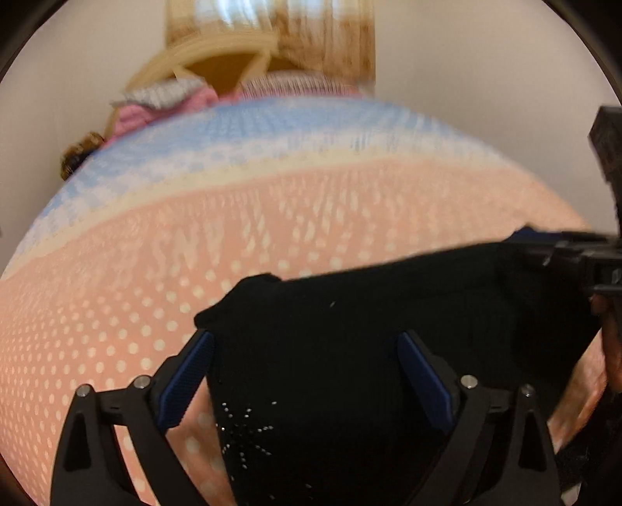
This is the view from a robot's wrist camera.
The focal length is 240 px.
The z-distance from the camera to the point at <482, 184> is 30.4 cm.
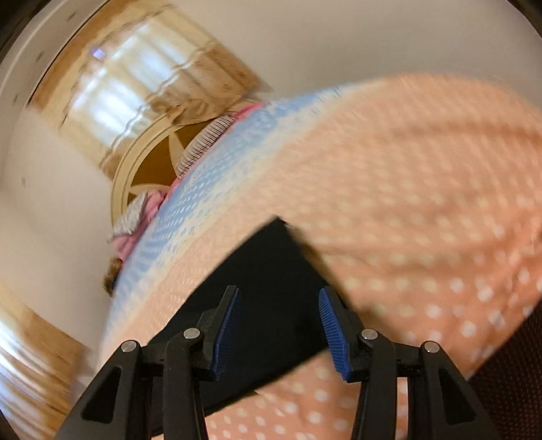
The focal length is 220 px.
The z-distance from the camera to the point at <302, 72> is 169.6 cm.
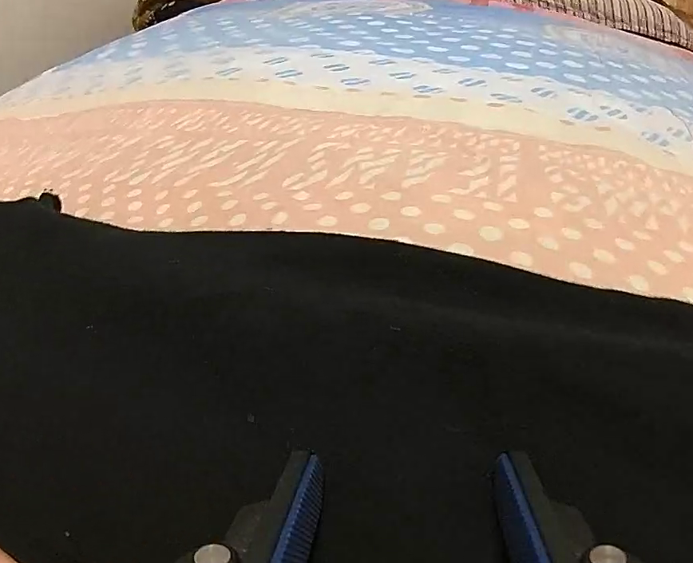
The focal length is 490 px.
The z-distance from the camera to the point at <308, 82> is 46.2 cm.
